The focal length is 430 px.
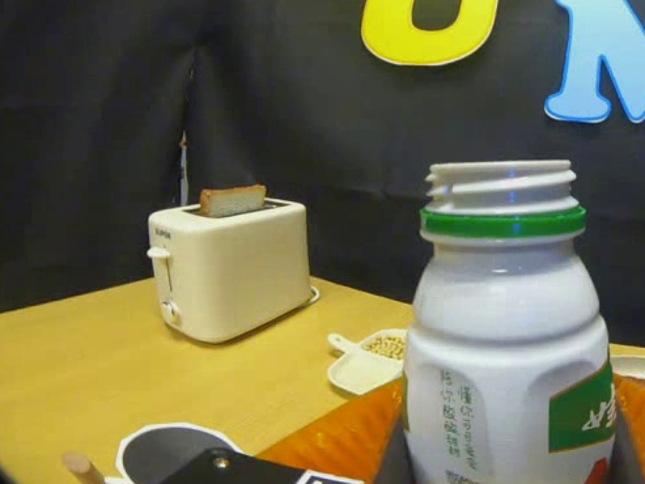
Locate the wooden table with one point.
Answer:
(62, 376)

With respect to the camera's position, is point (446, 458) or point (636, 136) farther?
point (636, 136)

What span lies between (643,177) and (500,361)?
0.64 metres

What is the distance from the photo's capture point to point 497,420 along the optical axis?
83 mm

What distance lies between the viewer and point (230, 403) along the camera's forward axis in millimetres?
400

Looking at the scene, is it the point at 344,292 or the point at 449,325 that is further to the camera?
the point at 344,292

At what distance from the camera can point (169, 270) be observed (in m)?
0.52

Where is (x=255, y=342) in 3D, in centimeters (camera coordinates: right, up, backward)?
(-9.5, -14.3, -54.3)

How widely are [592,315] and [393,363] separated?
388 millimetres

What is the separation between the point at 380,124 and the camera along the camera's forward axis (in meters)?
0.77

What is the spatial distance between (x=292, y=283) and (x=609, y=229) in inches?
19.78

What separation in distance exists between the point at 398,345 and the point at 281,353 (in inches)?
5.62

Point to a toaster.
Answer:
[228,270]

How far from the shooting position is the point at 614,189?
54.8cm

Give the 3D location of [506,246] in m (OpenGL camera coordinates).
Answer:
(0.038, -0.001, -0.084)

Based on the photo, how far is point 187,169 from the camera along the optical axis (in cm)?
112.0

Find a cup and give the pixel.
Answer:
[165, 454]

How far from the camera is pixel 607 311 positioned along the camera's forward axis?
58.8cm

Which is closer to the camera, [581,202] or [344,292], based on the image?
[581,202]

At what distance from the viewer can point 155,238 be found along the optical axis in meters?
0.52
